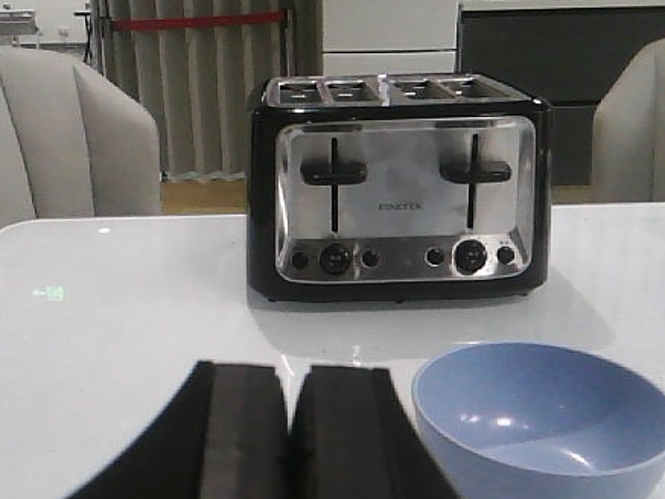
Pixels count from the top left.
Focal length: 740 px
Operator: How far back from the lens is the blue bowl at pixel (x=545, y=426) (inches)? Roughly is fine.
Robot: 18 inches.
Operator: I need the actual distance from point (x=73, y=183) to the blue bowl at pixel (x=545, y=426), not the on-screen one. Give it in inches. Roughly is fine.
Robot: Somewhere around 56 inches.
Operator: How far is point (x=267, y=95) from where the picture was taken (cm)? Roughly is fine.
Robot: Maybe 69 centimeters.
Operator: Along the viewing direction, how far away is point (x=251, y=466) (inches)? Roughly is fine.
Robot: The camera is 4 inches from point (x=251, y=466).
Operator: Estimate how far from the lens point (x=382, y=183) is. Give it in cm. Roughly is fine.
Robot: Point (x=382, y=183) sits about 62 centimeters away.
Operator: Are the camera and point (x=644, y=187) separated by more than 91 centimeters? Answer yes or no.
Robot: Yes.
